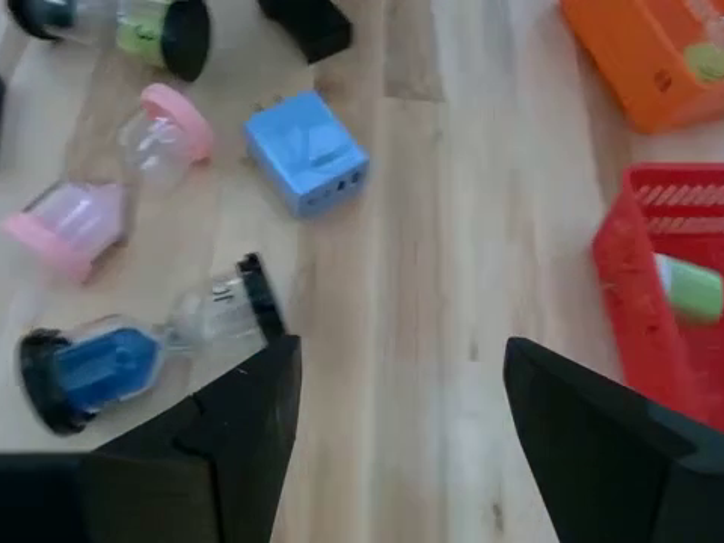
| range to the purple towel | not in this picture |
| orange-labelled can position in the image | orange-labelled can not found |
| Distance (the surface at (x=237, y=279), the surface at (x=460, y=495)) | 0.14 m |
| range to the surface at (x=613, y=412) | 0.07 m |
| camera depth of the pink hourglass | 0.23 m |
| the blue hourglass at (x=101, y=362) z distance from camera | 0.20 m |
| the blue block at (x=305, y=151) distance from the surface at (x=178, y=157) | 0.07 m |
